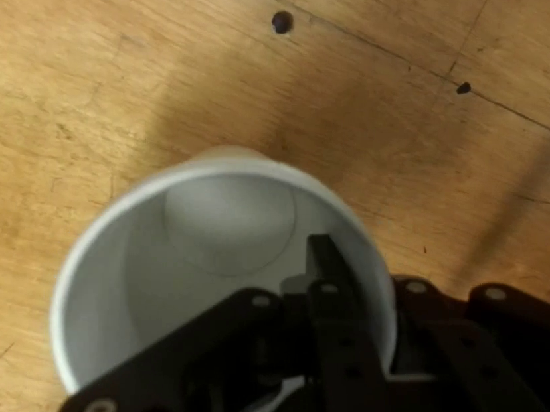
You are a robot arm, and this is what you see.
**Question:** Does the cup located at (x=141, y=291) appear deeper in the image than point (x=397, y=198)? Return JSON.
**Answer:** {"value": false}

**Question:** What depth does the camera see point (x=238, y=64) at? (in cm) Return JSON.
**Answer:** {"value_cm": 21.3}

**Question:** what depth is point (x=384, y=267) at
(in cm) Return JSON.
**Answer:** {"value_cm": 13.6}

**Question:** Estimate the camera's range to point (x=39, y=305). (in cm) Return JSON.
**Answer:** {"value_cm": 23.7}

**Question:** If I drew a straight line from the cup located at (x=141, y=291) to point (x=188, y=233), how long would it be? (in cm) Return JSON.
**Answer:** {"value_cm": 3.9}

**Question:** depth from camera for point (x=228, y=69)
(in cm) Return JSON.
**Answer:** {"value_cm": 21.3}

